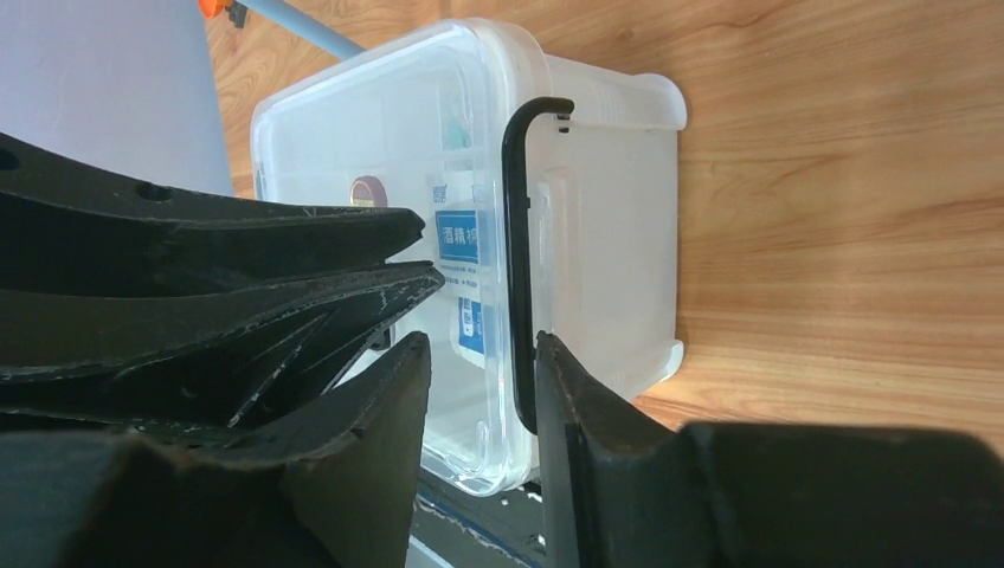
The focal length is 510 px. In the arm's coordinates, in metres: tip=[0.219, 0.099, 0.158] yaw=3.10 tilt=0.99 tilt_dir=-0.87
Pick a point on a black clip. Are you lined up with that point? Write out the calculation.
Black clip: at (517, 237)
Where the gripper would land if lowered straight down: (561, 315)
Offset right in the picture ≈ 0.001 m
Offset up in the picture ≈ 0.029 m
Picture right, in the arm's axes = (cos(yaw), sin(yaw)) = (cos(3.10), sin(3.10)) = (-0.999, 0.042)
Picture up, in the arm's axes = (-sin(yaw), cos(yaw)) = (-0.042, -0.999)
Move = offset right × picture right + offset up × picture up = 0.001 × (-0.999, 0.042) + 0.029 × (-0.042, -0.999) = (-0.002, -0.029) m
Target = tip + move = (0.219, 0.099) + (-0.002, -0.029) = (0.217, 0.070) m
Length of the move = √((-0.002)² + (-0.029)²) = 0.029 m
Lined up (within 0.02 m)? 0.029 ≥ 0.02, so no
